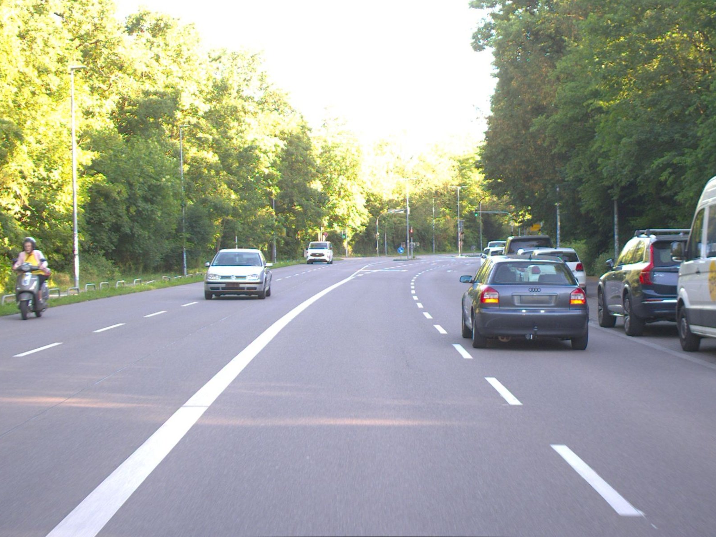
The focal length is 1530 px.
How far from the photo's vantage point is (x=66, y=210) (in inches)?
2338

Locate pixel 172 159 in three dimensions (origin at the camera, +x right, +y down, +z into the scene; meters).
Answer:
(-9.24, -5.37, 76.22)

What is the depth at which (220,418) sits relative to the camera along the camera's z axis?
13202 mm

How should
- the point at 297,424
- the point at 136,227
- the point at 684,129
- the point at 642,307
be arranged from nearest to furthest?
the point at 297,424 → the point at 642,307 → the point at 684,129 → the point at 136,227

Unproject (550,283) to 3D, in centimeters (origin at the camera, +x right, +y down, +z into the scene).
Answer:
(270, 21, 2143)

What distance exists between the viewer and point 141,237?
77.5m

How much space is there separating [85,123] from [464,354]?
49573 mm

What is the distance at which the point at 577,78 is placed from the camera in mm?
56607

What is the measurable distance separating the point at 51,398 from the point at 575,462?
19.9 ft

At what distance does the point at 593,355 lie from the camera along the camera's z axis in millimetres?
21417

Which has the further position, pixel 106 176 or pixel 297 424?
pixel 106 176

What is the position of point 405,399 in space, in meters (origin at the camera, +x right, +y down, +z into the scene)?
(0.46, 1.28, 15.10)

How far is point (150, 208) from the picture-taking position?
75.1m

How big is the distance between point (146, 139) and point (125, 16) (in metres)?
8.04

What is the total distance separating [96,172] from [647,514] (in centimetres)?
6583

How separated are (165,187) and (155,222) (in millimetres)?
1789

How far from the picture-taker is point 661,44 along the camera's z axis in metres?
43.6

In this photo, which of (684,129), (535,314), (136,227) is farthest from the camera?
(136,227)

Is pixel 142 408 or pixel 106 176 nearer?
pixel 142 408

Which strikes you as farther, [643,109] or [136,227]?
[136,227]

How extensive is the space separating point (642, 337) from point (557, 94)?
138 ft

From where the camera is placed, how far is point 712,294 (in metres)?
21.5

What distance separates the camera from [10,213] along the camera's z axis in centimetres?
4720
